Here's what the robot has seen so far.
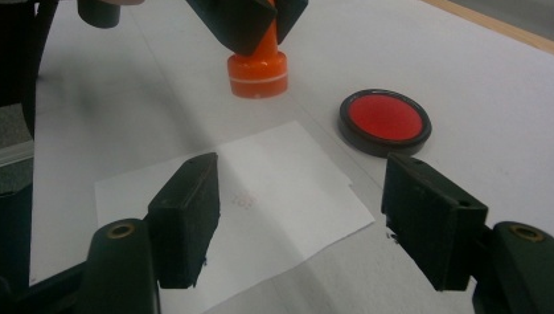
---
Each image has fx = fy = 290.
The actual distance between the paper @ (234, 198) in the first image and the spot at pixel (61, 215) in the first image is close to 4.1 in.
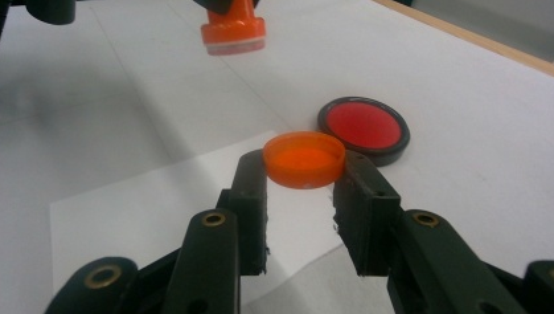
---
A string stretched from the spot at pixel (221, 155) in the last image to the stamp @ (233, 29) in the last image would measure 4.3 in.
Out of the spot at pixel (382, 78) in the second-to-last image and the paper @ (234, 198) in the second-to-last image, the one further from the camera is the spot at pixel (382, 78) in the second-to-last image.
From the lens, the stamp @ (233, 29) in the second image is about 4.2 in away.
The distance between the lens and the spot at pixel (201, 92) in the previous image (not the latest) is 10.1 in.
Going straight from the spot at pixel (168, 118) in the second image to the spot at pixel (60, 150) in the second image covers 3.0 in.
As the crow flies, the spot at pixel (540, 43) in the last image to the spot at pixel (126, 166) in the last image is 62.9 in.
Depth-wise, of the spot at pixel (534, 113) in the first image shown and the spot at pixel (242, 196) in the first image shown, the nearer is the spot at pixel (242, 196) in the first image shown.
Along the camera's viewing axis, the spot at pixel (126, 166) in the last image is 7.5 in out.
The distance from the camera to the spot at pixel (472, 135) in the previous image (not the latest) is 8.9 in.
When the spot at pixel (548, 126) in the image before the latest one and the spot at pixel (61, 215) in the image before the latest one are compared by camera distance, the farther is the spot at pixel (548, 126) in the image before the latest one.
